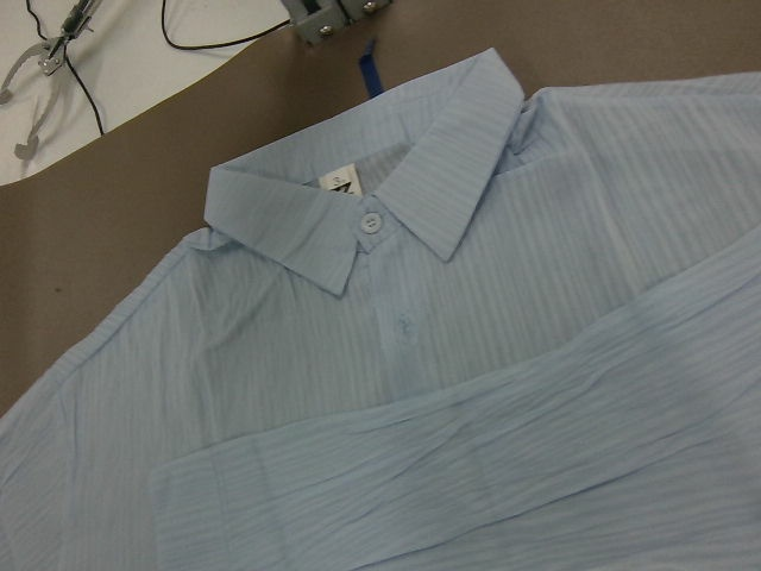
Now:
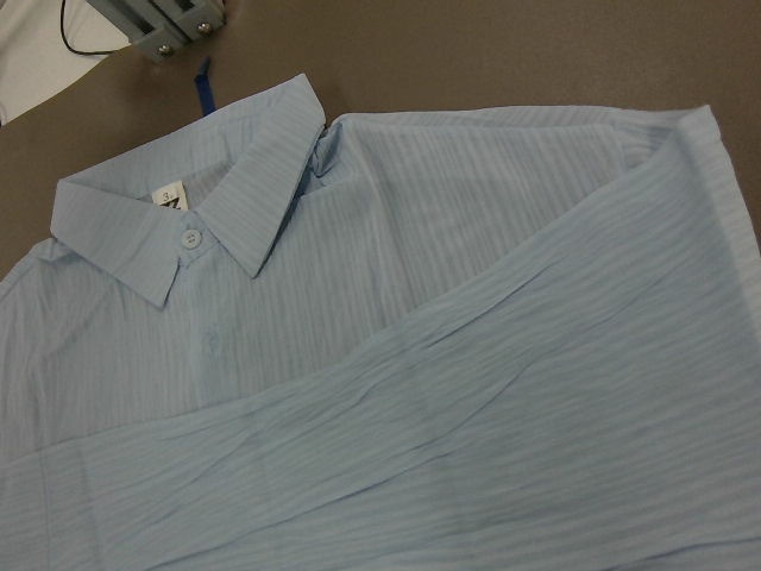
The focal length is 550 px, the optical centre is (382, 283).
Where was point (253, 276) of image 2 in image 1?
[446, 260]
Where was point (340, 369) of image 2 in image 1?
[563, 355]
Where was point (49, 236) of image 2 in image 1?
[203, 225]
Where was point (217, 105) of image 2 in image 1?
[384, 86]
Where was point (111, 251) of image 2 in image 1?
[276, 238]
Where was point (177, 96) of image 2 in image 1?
[338, 79]
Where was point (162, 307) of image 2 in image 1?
[341, 295]
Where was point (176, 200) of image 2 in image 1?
[348, 184]
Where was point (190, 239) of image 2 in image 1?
[371, 224]
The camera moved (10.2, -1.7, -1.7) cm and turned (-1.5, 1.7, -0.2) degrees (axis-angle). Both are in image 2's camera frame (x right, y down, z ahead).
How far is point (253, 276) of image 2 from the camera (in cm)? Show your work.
In image 1: (446, 260)
Lens distortion: small
With the camera's turn undone = (446, 260) rotated by (1.5, -1.7, 0.2) degrees = (430, 246)
Disparity in x = 430 - 253 = 177 px
Pixels from centre = 430 - 382 = 48 px
Depth = (focal length * move right - pixels from centre * move ahead) / disparity = (550 * 10.2 - 48 * (-1.7)) / 177 = (5610 - (-81.6)) / 177 = 5691.6 / 177 = 32.2 cm
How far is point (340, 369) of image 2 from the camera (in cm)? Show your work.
In image 1: (563, 355)
Lens distortion: small
With the camera's turn undone = (563, 355) rotated by (1.5, -1.7, 0.2) degrees = (544, 340)
Disparity in x = 544 - 340 = 204 px
Pixels from centre = 544 - 382 = 162 px
Depth = (focal length * move right - pixels from centre * move ahead) / disparity = (550 * 10.2 - 162 * (-1.7)) / 204 = (5610 - (-275.4)) / 204 = 5885.4 / 204 = 28.8 cm
